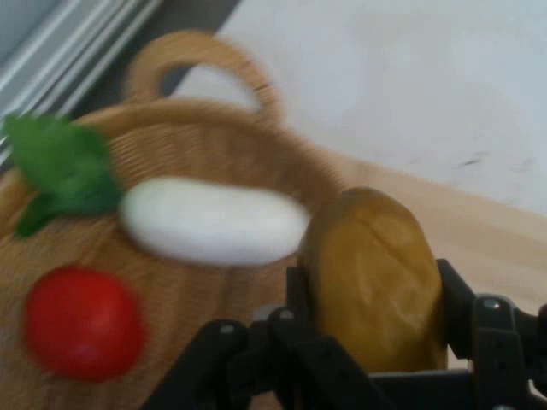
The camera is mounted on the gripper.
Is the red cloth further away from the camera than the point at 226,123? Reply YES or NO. This photo doesn't show any red cloth.
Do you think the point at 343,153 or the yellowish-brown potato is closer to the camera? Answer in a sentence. It's the yellowish-brown potato.
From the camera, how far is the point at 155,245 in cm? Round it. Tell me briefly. Depth: 36 centimetres.
